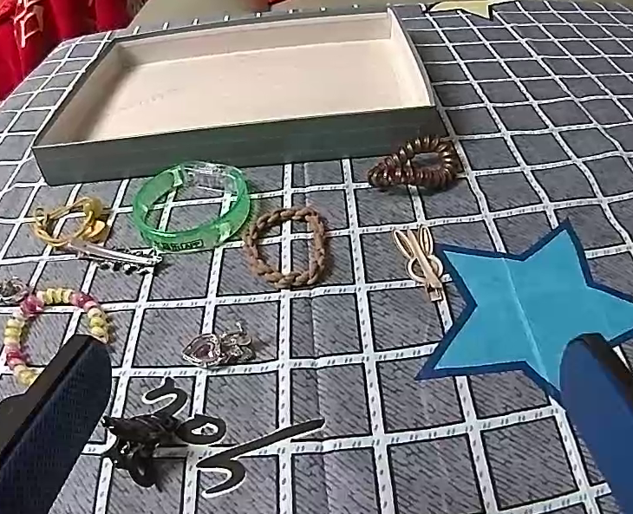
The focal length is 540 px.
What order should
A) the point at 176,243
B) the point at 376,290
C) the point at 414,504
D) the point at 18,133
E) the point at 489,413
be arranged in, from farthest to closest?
the point at 18,133
the point at 176,243
the point at 376,290
the point at 489,413
the point at 414,504

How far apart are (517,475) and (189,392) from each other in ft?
0.480

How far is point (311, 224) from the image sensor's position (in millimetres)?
305

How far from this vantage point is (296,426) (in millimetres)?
220

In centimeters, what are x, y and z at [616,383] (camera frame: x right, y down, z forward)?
(5.4, 2.5, 8.4)

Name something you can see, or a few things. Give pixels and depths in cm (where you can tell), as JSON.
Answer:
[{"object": "green bangle", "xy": [192, 203]}, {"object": "checked worktop", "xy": [608, 151], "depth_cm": 33.1}, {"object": "empty tray", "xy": [244, 138], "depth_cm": 33.9}]

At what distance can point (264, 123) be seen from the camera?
33.1 cm

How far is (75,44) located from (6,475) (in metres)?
0.638

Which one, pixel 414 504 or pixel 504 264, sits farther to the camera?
pixel 504 264

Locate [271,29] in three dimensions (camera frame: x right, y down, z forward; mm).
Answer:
(-45, -221, 487)

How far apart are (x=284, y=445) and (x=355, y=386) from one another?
4.1 cm

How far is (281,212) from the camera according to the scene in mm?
313

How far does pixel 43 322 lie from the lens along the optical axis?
0.892ft

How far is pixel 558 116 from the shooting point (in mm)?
370

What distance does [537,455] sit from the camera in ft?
0.642

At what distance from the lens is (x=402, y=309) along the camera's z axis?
25.9 cm

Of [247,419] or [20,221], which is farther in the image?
[20,221]

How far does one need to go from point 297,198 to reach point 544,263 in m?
0.152
